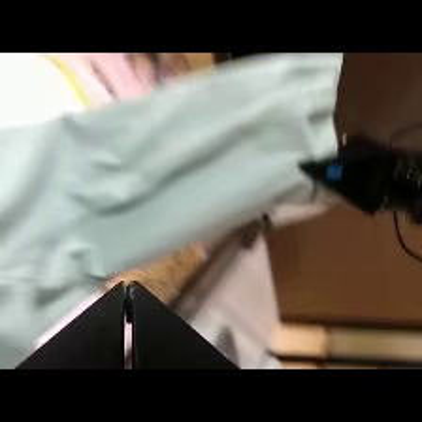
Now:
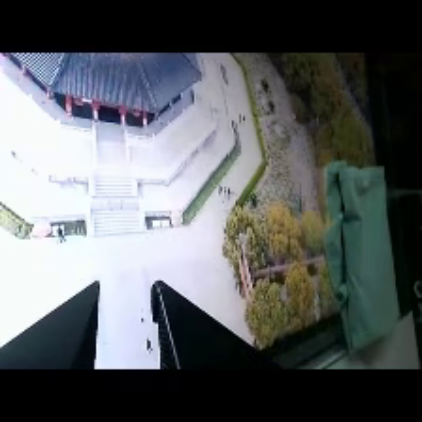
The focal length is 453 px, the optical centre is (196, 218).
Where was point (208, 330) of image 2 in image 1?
on the gripper
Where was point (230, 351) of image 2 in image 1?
on the gripper
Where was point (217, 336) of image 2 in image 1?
on the gripper
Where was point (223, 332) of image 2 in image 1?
on the gripper
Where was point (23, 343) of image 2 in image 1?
on the gripper
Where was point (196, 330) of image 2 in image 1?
on the gripper
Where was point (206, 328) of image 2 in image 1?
on the gripper
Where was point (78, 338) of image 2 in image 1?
on the gripper
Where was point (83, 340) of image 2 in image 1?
on the gripper
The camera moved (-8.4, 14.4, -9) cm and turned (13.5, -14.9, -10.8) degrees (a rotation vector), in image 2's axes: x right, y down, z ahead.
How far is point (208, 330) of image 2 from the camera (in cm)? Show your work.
Same point in image 1: it moves with the camera, so can't triangulate
Depth ≈ 11.9 cm
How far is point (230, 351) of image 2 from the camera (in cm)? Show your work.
Same point in image 1: it moves with the camera, so can't triangulate
Depth ≈ 10.7 cm
